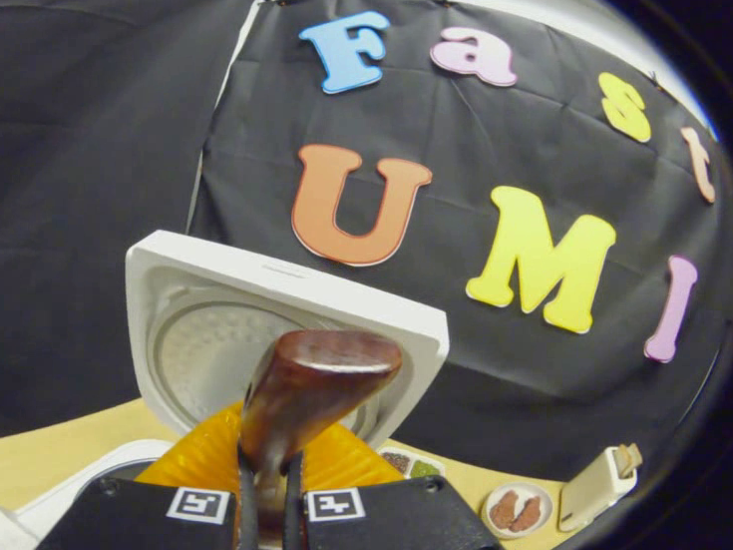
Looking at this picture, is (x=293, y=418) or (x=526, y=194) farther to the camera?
(x=526, y=194)

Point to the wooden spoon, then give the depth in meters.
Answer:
[308,385], 0.071 meters

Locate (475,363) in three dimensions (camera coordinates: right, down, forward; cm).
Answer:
(27.4, 23.0, 71.5)

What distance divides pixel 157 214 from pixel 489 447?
3.650ft

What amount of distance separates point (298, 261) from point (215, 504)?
2.453 feet

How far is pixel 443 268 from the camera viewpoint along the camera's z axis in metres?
0.736

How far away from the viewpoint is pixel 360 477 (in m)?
0.089

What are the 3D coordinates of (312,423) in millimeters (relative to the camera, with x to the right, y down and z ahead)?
(-12, 47, 80)

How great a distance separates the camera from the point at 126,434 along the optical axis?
34.7cm

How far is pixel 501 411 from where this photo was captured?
0.691 m

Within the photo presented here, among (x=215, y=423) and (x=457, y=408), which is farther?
(x=457, y=408)

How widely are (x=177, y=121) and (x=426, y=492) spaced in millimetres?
902

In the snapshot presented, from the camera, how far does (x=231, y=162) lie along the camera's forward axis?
75.9 cm

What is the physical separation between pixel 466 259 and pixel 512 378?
34.4cm

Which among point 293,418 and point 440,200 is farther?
point 440,200

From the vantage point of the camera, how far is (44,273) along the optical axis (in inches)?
23.16

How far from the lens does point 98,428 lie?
1.093 feet

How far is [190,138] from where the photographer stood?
0.655m
